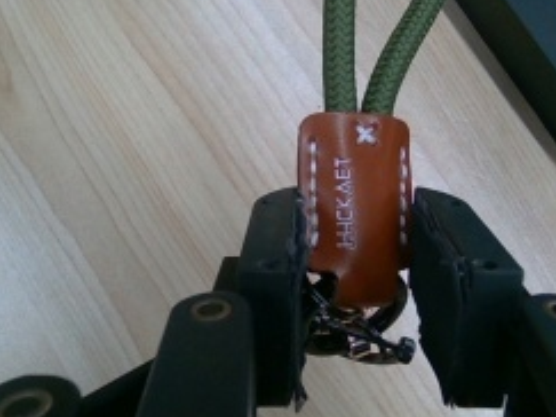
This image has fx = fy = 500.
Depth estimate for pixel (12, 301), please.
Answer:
8.3 inches
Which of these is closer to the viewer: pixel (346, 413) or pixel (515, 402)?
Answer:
pixel (515, 402)
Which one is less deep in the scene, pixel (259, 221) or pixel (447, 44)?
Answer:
pixel (259, 221)
